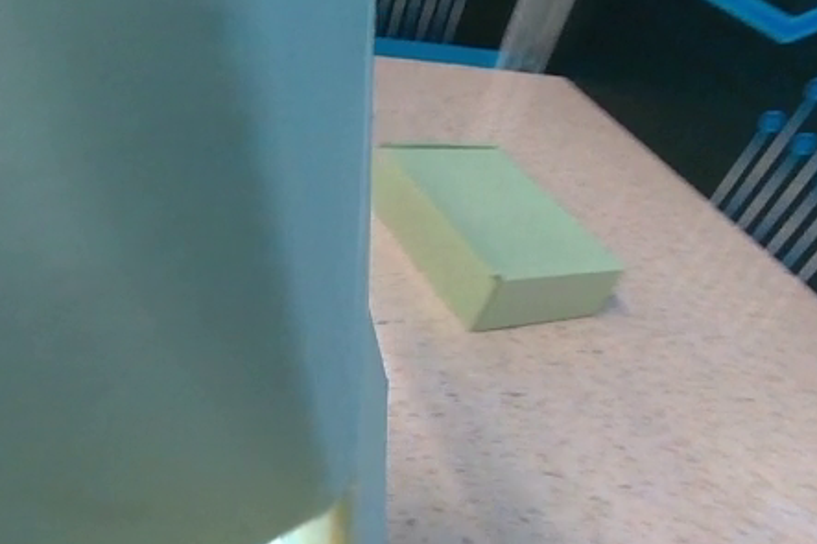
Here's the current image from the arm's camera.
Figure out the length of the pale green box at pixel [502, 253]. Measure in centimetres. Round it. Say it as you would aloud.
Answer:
Seventeen centimetres
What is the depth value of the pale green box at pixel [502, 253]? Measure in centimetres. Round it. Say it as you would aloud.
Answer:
Forty-three centimetres
